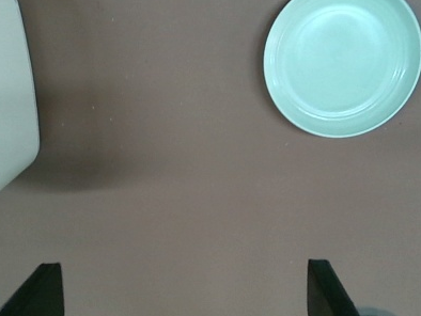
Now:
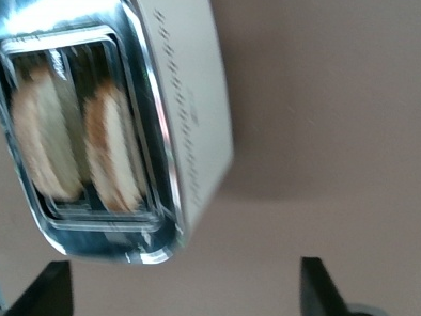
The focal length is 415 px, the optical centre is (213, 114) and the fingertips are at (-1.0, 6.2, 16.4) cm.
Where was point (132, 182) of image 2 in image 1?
out of view
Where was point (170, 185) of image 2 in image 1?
out of view
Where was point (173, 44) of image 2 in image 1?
out of view
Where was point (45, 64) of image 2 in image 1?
out of view
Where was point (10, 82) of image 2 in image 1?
out of view
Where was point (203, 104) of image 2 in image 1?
[3, 92]
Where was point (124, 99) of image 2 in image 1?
out of view
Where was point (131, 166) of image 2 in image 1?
out of view
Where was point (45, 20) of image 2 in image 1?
out of view
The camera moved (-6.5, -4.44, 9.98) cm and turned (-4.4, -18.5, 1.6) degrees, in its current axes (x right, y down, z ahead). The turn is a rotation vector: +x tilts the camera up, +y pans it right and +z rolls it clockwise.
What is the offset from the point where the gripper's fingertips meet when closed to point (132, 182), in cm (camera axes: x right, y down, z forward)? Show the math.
Same point in image 1: out of view, so can't triangulate
Estimated depth: about 31.8 cm
Right of the camera = (x - centre x) * depth / focal length = (132 - 213) * 31.8 / 415 = -6.2 cm
Down from the camera = (y - centre y) * depth / focal length = (182 - 114) * 31.8 / 415 = 5.2 cm
From the fingertips = (right, down, depth) - fingertips = (-6.2, 5.2, 31.8) - (-1.0, 6.2, 16.4) = (-5.2, -1.0, 15.4) cm
Would the fingertips close on that exact spot? no
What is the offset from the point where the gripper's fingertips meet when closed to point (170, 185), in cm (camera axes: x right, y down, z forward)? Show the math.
Same point in image 1: out of view, so can't triangulate
Estimated depth: about 32.5 cm
Right of the camera = (x - centre x) * depth / focal length = (170 - 213) * 32.5 / 415 = -3.4 cm
Down from the camera = (y - centre y) * depth / focal length = (185 - 114) * 32.5 / 415 = 5.6 cm
From the fingertips = (right, down, depth) - fingertips = (-3.4, 5.6, 32.5) - (-1.0, 6.2, 16.4) = (-2.4, -0.6, 16.1) cm
Would the fingertips close on that exact spot? no
